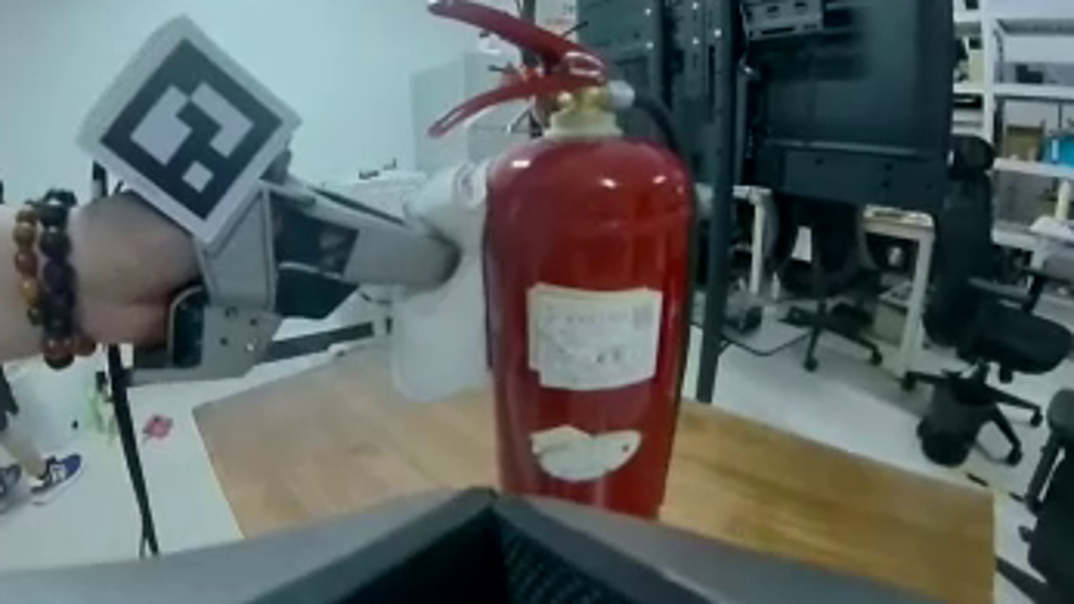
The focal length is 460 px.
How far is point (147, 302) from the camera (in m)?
0.18
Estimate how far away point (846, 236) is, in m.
1.87
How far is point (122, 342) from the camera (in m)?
0.18
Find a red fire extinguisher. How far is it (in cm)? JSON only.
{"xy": [586, 205], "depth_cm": 22.9}
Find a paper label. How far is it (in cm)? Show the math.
Pixel: (586, 339)
Edges: (530, 337), (657, 337)
Apparent size = 657 - 530 = 127 px
Physical size ~ 7.1 cm
Distance from the camera = focal length * physical size / apparent size = 460 * 7.1 / 127 = 25.7 cm
